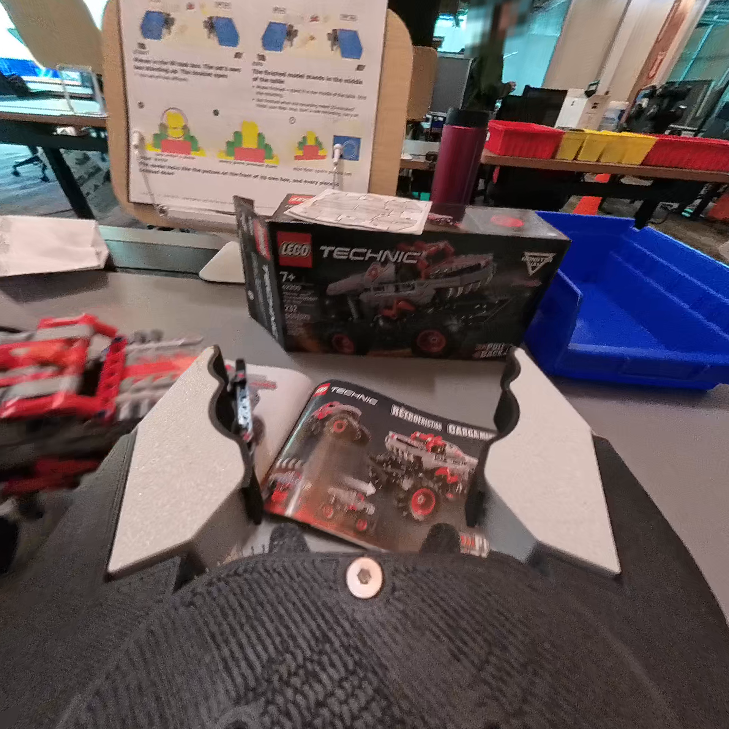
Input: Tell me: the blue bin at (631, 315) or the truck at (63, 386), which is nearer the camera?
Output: truck
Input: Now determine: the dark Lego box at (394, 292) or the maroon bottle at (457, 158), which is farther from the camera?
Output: maroon bottle
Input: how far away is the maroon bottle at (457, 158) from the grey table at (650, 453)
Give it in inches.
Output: 16.2
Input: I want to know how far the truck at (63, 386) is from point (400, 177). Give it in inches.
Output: 68.6
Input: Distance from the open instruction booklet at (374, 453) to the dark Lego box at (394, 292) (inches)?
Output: 6.0
